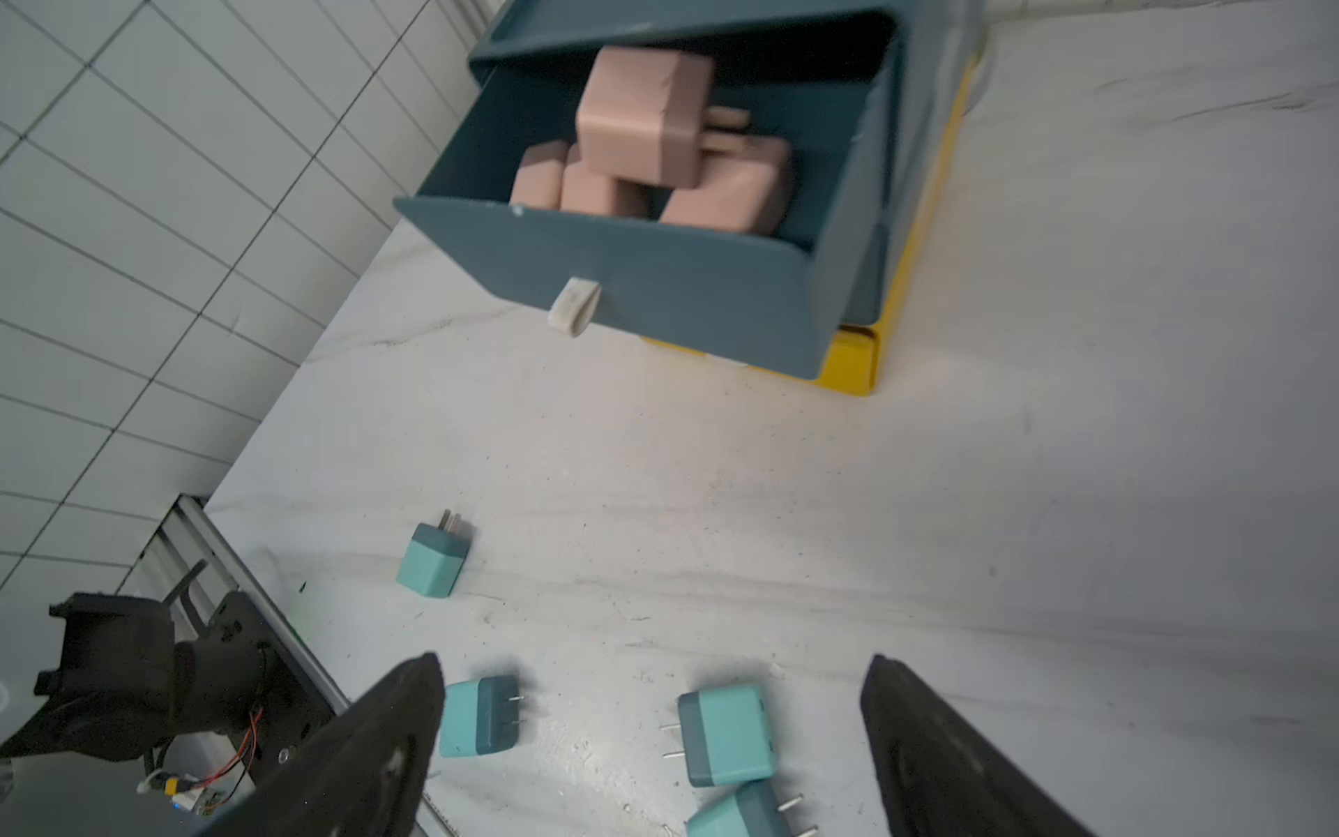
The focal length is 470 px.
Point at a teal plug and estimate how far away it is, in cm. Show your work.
Position in the image: (439, 547)
Endpoints: (410, 542), (462, 563)
Size in the image = √((462 − 410)² + (563 − 542)²) = 56 px
Real size ≈ 4.4 cm
Depth = focal length × real size ÷ size in the image = 470 × 4.4 ÷ 56 = 36.9 cm
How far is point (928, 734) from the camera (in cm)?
7.5
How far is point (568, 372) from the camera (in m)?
0.423
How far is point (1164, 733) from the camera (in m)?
0.211
